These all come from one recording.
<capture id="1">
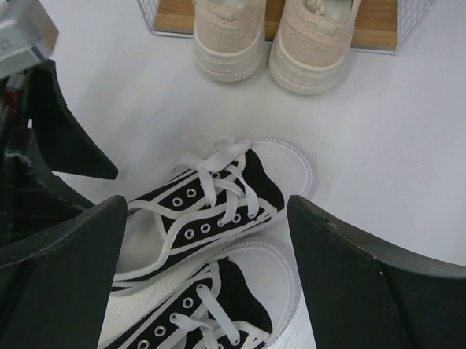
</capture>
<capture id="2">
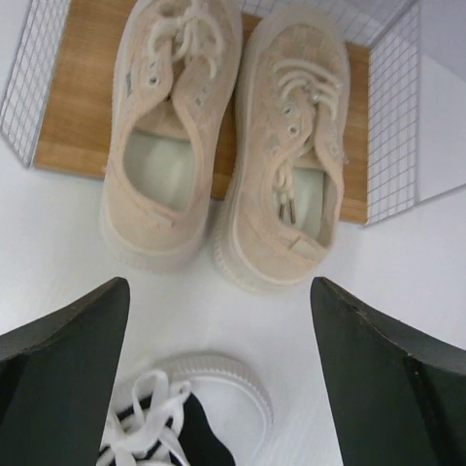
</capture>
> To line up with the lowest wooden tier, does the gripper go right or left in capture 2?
left
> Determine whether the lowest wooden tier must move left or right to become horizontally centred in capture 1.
left
